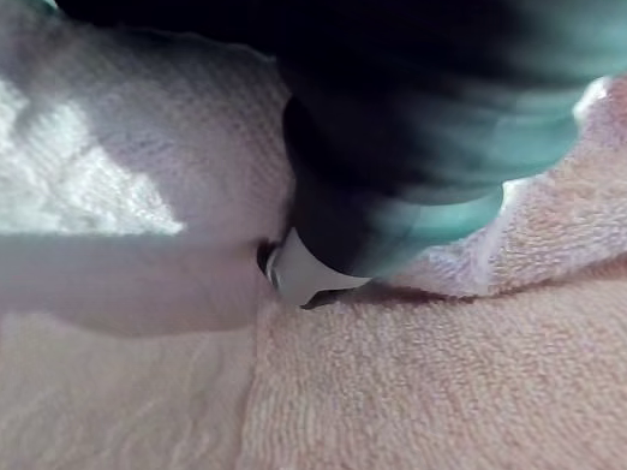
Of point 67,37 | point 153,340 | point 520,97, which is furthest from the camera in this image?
point 153,340

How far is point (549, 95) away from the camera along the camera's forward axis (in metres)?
0.058

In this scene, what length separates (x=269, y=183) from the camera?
0.326ft

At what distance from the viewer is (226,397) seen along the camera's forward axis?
0.112 m

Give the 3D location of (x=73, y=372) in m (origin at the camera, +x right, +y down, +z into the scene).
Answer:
(-0.074, 0.042, 0.109)

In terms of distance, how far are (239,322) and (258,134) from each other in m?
0.061

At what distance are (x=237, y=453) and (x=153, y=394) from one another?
3.1 centimetres

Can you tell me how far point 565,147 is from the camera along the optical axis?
0.072 meters

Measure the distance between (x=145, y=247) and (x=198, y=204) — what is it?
0.075ft

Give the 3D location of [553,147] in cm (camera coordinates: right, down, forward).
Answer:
(4.4, -1.6, 7.0)

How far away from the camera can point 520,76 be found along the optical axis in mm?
55

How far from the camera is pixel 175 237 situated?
108 millimetres

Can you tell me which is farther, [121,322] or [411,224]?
[121,322]

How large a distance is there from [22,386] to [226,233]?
76 millimetres

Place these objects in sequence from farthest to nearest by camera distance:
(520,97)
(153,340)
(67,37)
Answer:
(153,340) > (67,37) > (520,97)

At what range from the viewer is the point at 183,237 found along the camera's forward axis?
0.108 meters

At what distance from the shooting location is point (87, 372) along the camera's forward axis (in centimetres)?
10.9

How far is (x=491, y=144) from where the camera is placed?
0.067 meters

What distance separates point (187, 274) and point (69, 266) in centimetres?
4.1

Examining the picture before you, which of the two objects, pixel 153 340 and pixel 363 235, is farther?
pixel 153 340

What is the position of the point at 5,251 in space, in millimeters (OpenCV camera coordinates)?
(-103, 6, 117)

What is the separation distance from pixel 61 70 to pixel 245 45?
50 millimetres

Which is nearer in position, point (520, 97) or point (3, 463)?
point (520, 97)
